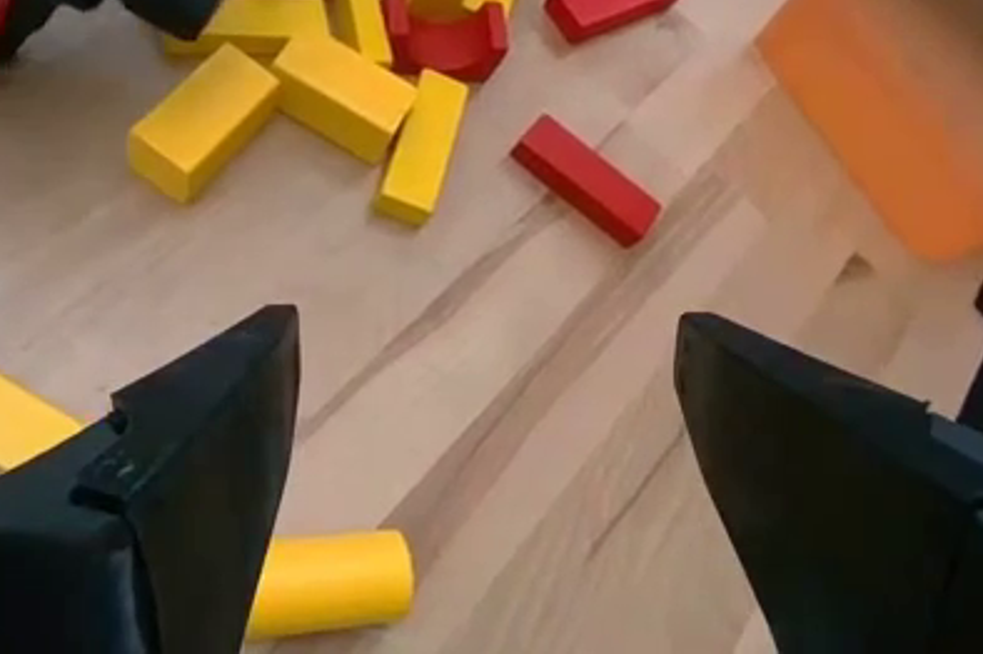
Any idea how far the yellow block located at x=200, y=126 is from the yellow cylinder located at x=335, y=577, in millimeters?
176
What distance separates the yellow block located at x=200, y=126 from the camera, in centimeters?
32.4
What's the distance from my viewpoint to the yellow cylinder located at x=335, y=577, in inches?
10.6
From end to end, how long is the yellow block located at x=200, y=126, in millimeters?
66
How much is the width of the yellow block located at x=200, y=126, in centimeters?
3.5
